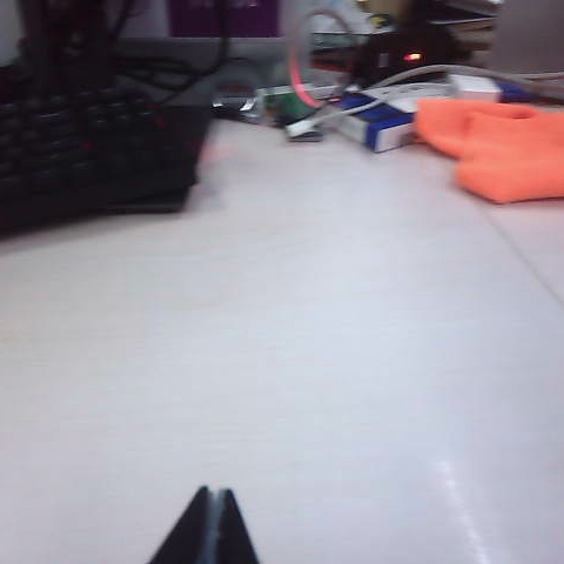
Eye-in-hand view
How far left or right of the fingertips is the keyboard at <22, 153>? Report lengths in cm. Digits only. Positive means left.

17.2

If the gripper moves 50 centimetres in the direction it points, is it still short of the keyboard at <22, 153>, or not? (yes/no)

no

